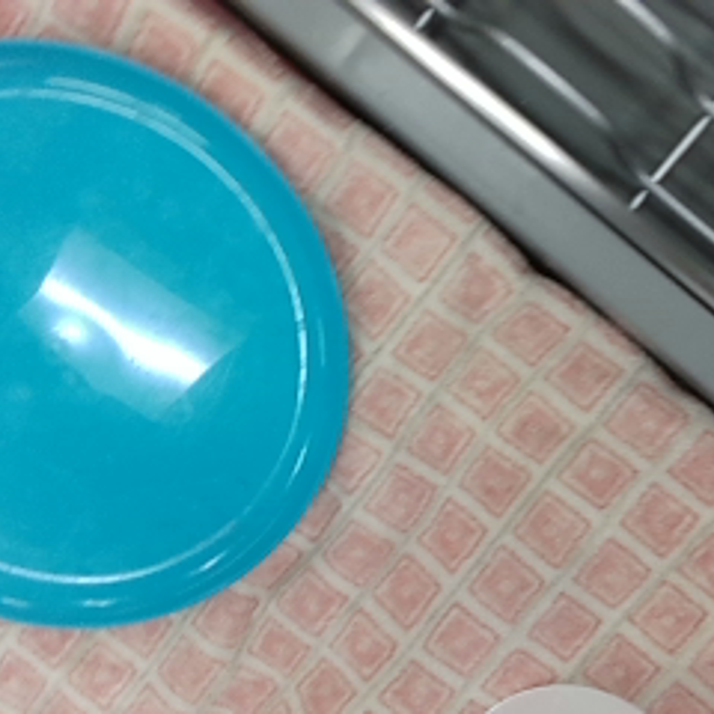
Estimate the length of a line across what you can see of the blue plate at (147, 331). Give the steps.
True size ≈ 16.2 cm
Edges: (145, 72), (145, 617)
Size in the image = 617 - 72 = 545 px
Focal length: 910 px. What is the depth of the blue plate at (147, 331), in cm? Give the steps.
Distance from the camera = focal length · true size / size in the image = 910 · 16.2 / 545 = 27.0 cm
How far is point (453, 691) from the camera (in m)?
0.28
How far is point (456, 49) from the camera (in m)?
0.32
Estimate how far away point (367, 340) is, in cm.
26.9
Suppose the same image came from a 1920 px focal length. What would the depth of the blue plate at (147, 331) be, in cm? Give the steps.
Distance from the camera = focal length · true size / size in the image = 1920 · 16.2 / 545 = 57.1 cm
